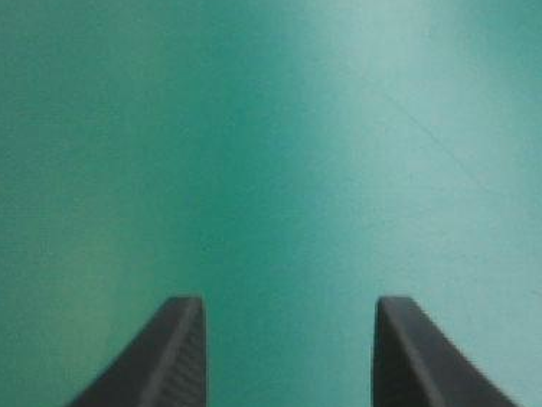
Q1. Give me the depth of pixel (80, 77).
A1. Depth: 0.592 m.

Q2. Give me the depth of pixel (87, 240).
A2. Depth: 0.487 m.

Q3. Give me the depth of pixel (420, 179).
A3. Depth: 0.483 m.

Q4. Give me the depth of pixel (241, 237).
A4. Depth: 0.473 m.

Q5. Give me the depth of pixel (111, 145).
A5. Depth: 0.539 m.

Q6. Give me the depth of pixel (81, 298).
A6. Depth: 0.460 m.

